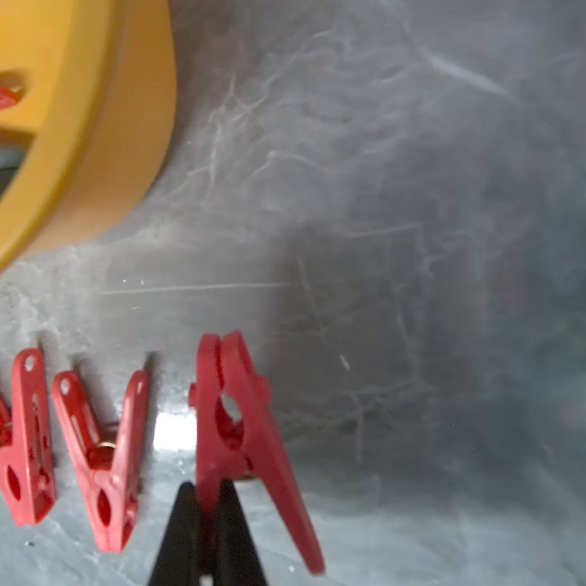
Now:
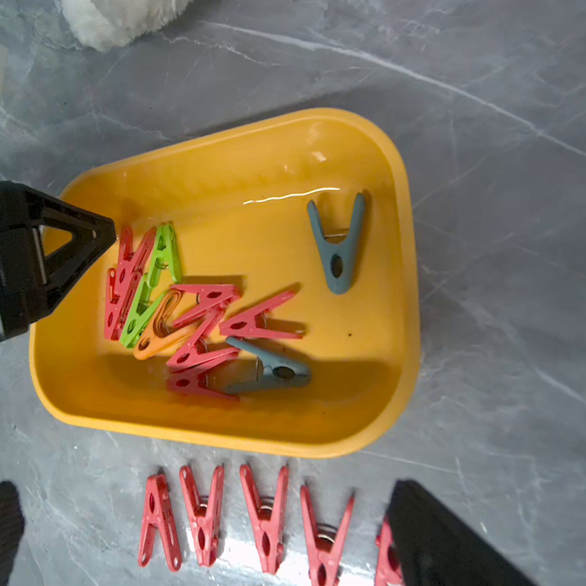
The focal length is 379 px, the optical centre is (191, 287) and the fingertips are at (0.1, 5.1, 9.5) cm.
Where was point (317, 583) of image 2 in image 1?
[100, 519]
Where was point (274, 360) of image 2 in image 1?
out of view
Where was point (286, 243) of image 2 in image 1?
out of view
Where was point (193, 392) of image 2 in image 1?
out of view
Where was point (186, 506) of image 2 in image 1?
out of view
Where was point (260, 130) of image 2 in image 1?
out of view
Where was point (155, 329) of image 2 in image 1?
out of view
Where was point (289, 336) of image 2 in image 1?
out of view
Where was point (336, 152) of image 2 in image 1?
out of view
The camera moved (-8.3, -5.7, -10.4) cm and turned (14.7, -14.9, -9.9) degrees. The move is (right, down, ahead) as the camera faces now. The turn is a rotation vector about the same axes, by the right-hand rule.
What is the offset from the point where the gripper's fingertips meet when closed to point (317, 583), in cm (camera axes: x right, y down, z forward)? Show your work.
Same point in image 1: (100, 519)
Lens distortion: small
With the camera's turn undone = (100, 519) rotated by (-14.7, 14.9, 9.9) degrees = (138, 649)
Shift in x = 138 - 317 = -179 px
Pixels from centre = 138 - 191 = -53 px
Depth = (focal length * move right - pixels from centre * move ahead) / shift = (379 * (-8.3) - (-53) * (-10.4)) / (-179) = (-3145.7 - 551.2) / (-179) = -3696.9 / (-179) = 20.7 cm
Right of the camera: about 6.8 cm
Down from the camera: about 15.1 cm
Offset = (right, down, depth) - fingertips = (6.8, 15.1, 20.7) - (0.1, 5.1, 9.5) = (6.7, 10.0, 11.2) cm
Between the fingers? no
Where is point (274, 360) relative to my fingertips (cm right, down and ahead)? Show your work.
Same point in image 1: out of view, so can't triangulate
Depth: about 23.6 cm
Right of the camera: about 5.1 cm
Down from the camera: about 4.2 cm
Offset = (right, down, depth) - fingertips = (5.1, 4.2, 23.6) - (0.1, 5.1, 9.5) = (5.0, -0.9, 14.1) cm
Between the fingers? no
